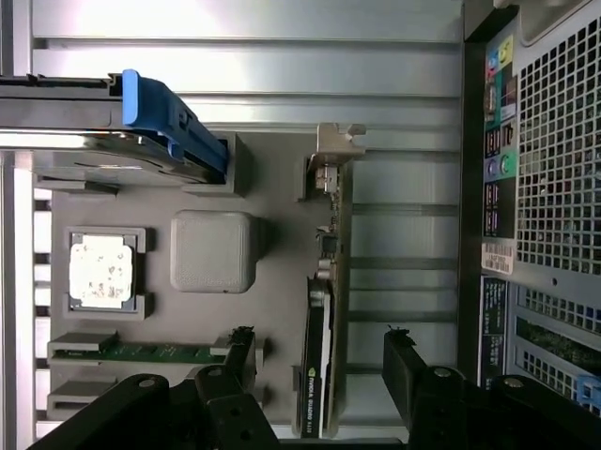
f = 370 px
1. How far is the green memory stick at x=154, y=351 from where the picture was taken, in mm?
255 mm.
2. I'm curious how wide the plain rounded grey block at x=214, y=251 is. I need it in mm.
Maybe 31 mm.
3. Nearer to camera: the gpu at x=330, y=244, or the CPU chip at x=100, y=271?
Looks like the gpu.
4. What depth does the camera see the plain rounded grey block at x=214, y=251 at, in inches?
The plain rounded grey block at x=214, y=251 sits about 5 in away.
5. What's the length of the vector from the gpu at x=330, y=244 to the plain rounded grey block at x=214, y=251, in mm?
81 mm
